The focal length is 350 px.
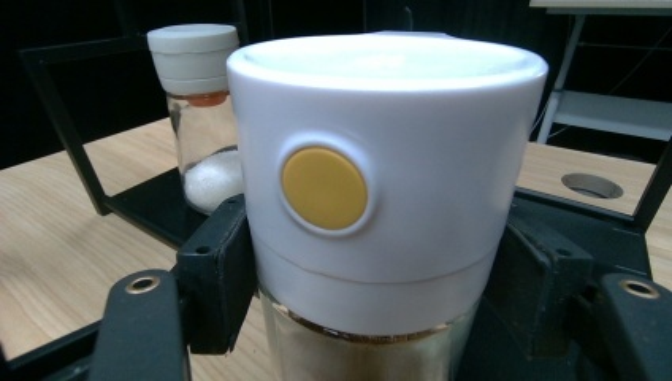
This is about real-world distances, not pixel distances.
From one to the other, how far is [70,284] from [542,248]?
0.922ft

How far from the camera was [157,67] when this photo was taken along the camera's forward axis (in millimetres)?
221

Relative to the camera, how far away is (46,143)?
71.6 cm

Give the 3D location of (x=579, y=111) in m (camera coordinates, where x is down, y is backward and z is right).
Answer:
(-0.342, -1.465, 1.051)

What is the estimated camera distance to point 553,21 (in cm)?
153.6

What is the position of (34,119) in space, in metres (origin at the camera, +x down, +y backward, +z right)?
(-0.144, -0.687, -0.606)

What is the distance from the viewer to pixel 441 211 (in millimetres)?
48

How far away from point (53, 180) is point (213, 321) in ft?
1.33

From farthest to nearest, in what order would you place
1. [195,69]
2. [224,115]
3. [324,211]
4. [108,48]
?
[108,48]
[224,115]
[195,69]
[324,211]

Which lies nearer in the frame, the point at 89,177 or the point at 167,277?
the point at 167,277

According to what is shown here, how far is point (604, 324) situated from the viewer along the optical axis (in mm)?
56

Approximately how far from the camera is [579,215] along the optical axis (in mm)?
264

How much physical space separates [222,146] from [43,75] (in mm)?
134

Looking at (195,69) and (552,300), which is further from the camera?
(195,69)

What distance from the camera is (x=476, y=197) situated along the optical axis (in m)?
0.05

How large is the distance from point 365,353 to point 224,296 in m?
0.03

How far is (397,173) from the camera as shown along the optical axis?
4.3 cm
